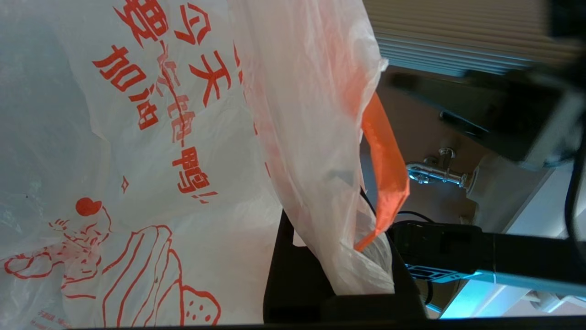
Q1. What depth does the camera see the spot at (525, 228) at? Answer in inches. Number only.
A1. 19.8

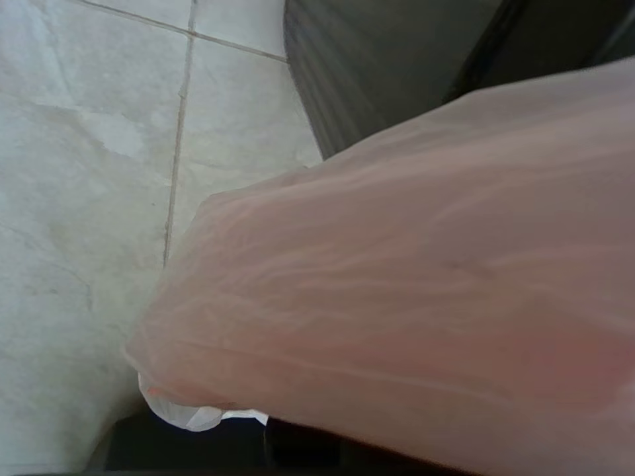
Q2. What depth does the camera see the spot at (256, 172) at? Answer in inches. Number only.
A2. 14.4

